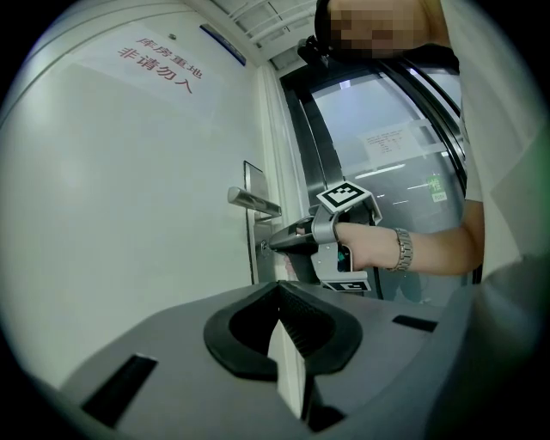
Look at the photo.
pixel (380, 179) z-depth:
21.8 inches
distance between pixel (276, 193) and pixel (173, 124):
10.5 inches
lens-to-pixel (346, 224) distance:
6.5 inches
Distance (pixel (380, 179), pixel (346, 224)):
24.6 inches
